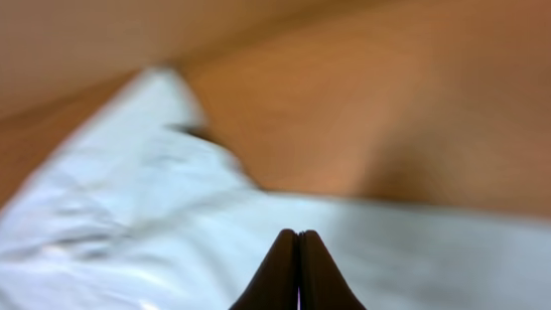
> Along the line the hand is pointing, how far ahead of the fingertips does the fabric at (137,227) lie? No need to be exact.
16cm
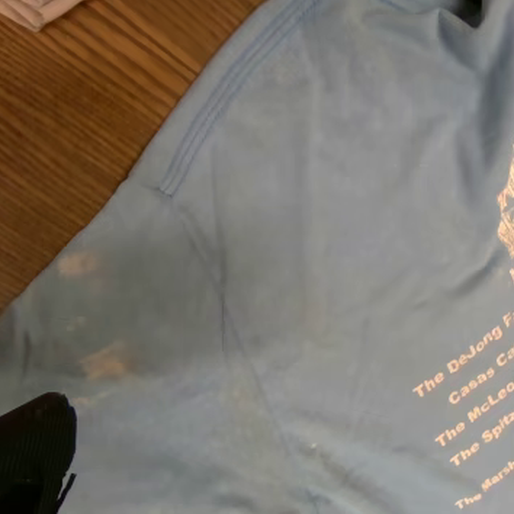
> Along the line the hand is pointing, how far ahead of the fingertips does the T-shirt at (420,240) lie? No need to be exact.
18cm
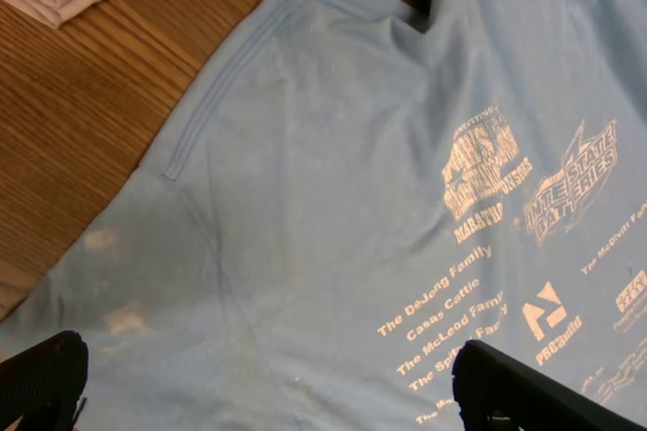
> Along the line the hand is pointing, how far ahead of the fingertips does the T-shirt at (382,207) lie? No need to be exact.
18cm
